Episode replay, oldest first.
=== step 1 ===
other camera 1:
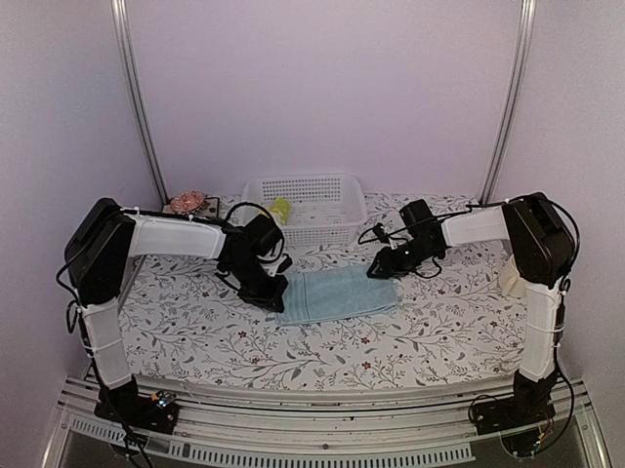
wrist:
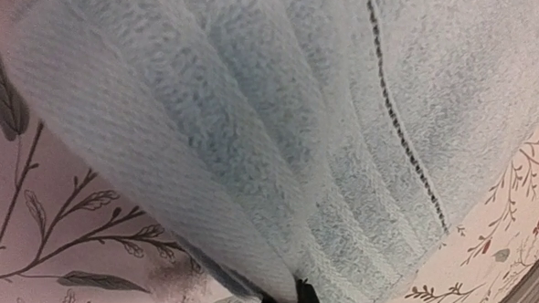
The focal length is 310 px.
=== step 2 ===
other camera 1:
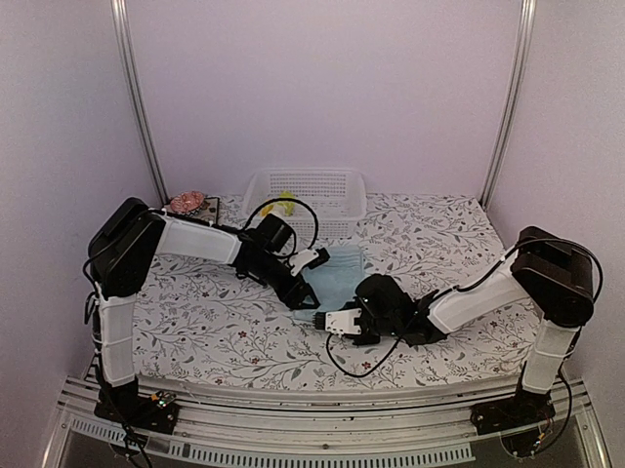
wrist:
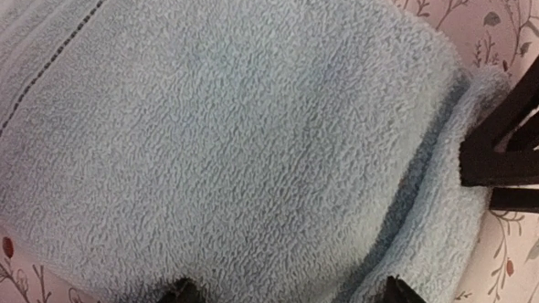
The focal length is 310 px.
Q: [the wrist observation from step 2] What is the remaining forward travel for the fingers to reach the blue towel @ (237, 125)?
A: 33mm.
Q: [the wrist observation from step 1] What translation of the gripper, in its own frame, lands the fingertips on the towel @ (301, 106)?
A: 3mm to the right, 57mm up, 21mm forward.
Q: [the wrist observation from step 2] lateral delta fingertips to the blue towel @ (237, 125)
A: 18mm to the left.
